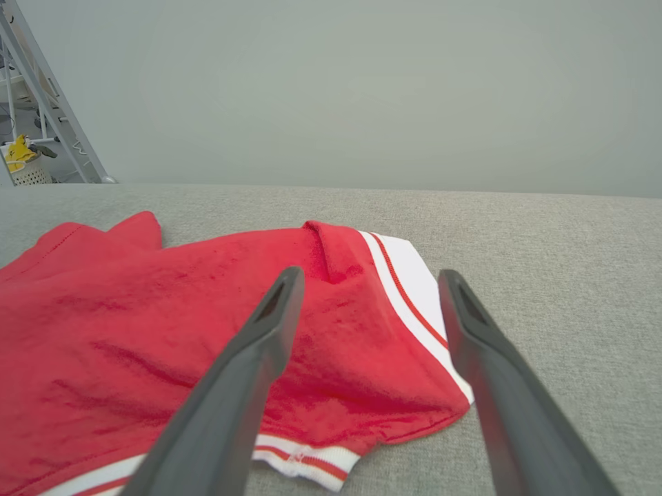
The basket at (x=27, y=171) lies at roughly one thousand three hundred forty-one millimetres from the camera.
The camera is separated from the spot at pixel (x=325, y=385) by one hundred sixty-five millimetres.
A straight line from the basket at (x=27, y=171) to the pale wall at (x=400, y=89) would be one thousand five hundred twenty-three millimetres long.
